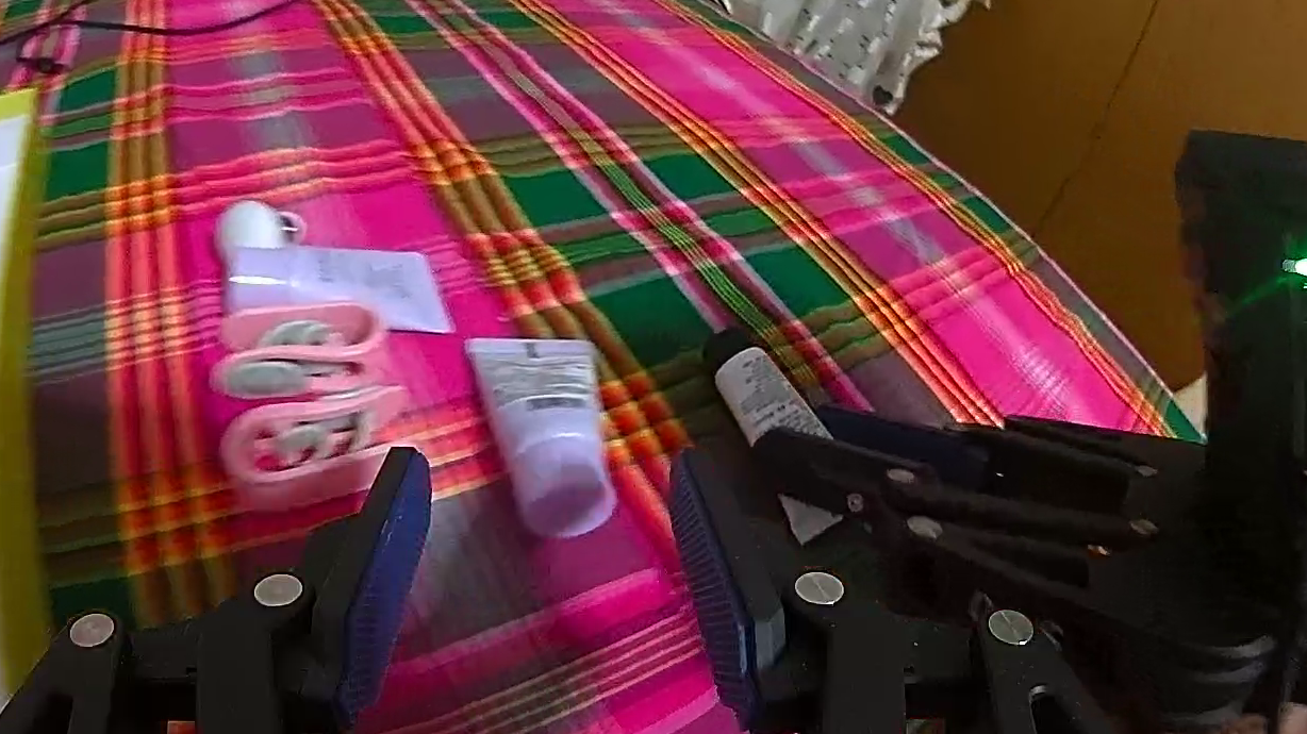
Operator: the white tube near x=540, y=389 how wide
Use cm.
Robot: approx. 2.6 cm
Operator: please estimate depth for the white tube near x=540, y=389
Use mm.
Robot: approx. 176 mm
